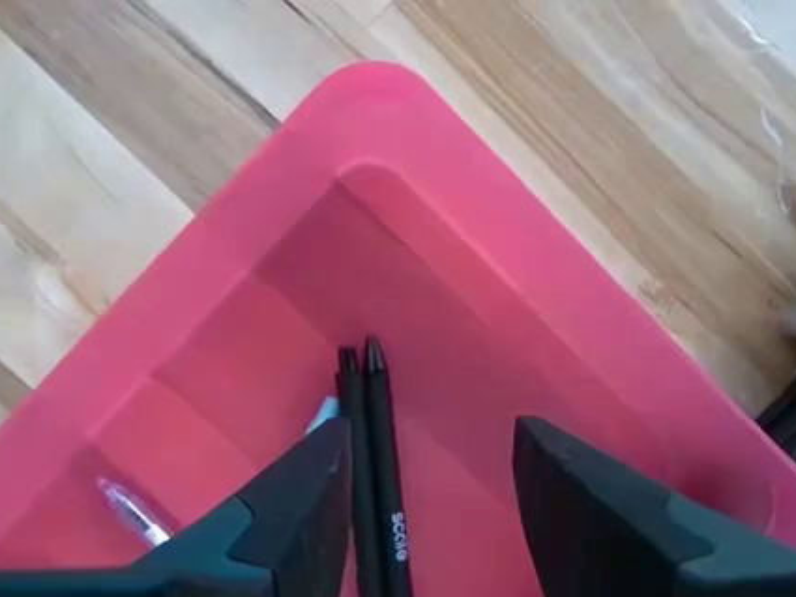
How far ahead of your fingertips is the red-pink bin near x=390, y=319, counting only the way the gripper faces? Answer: 4.5 in
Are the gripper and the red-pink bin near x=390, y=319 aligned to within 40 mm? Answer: yep
